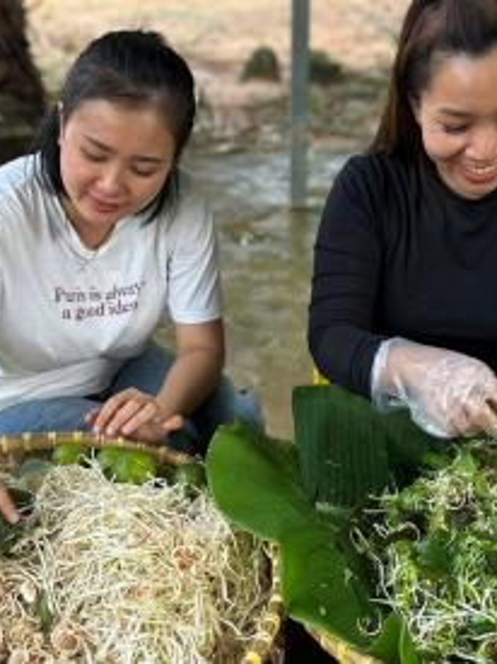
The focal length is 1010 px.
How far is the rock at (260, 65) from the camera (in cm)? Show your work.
Endpoints: (240, 73), (280, 73)
Real size ≈ 30.7 cm
Apparent size = 280 − 240 = 40 px
Distance from the camera = focal length × real size / apparent size = 1010 × 30.7 / 40 = 775.2 cm
